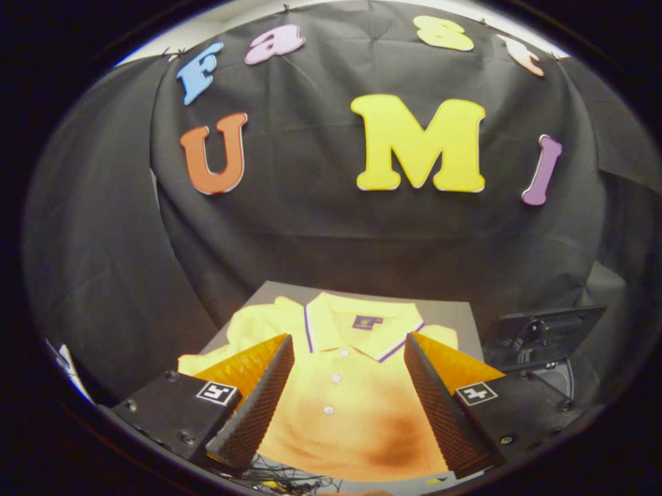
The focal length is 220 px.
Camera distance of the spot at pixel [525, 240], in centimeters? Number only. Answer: 53.6
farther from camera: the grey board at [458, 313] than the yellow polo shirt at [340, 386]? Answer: Yes
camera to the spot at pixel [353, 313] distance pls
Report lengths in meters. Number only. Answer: 0.310
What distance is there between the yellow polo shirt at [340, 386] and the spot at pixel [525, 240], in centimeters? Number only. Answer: 76.3
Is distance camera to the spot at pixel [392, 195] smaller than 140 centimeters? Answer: Yes
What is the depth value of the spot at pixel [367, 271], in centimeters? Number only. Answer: 70.8
